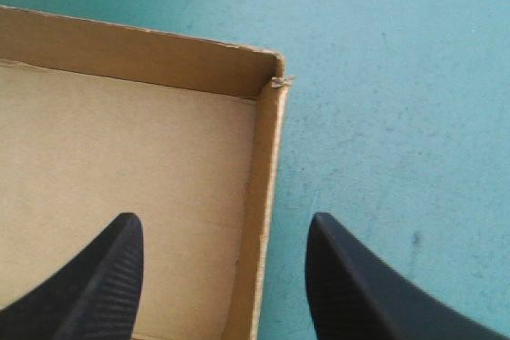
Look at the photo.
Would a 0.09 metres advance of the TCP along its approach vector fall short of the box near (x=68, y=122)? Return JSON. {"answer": true}
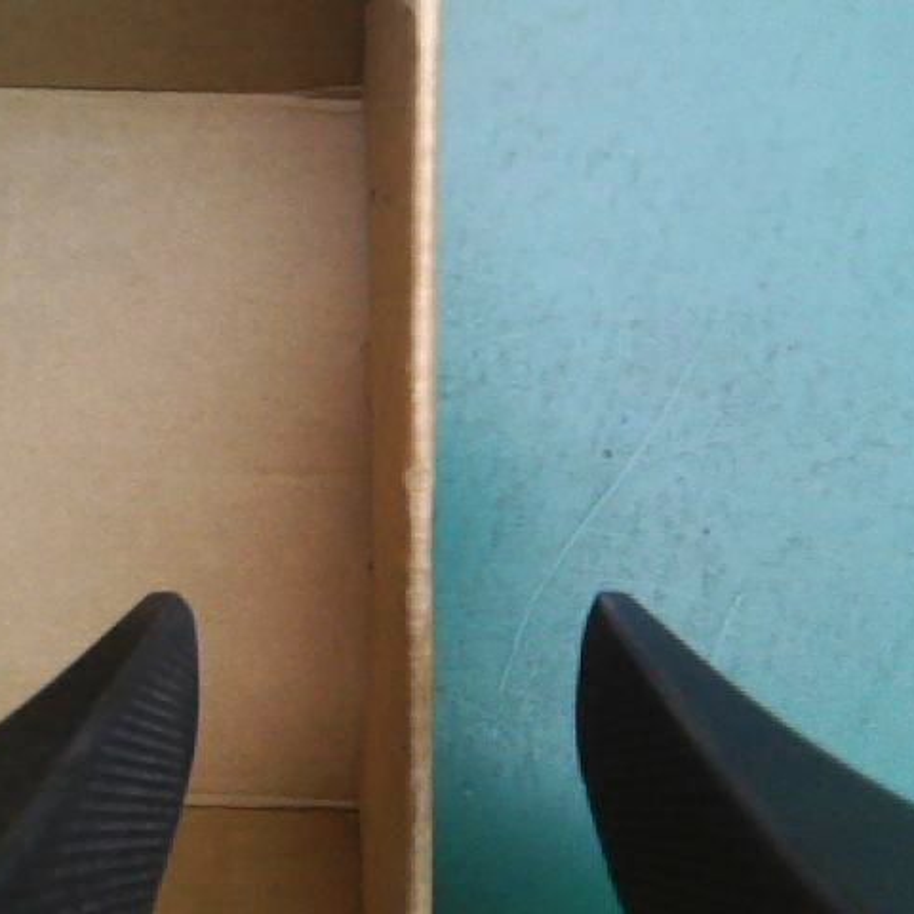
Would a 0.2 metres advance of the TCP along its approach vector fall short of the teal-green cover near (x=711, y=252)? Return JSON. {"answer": false}
